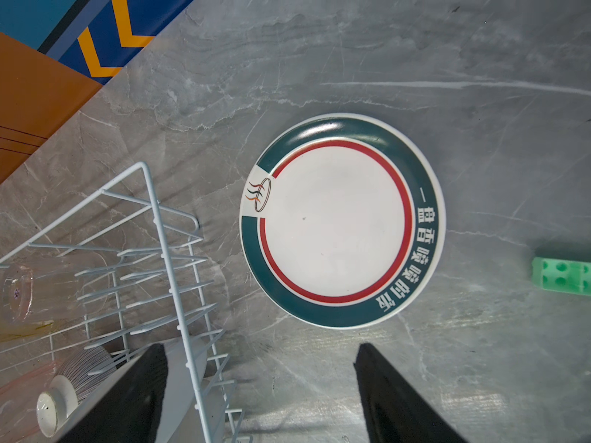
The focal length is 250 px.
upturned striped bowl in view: False.
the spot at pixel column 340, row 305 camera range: 23 centimetres.
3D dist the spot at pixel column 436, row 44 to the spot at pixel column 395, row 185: 12 centimetres.
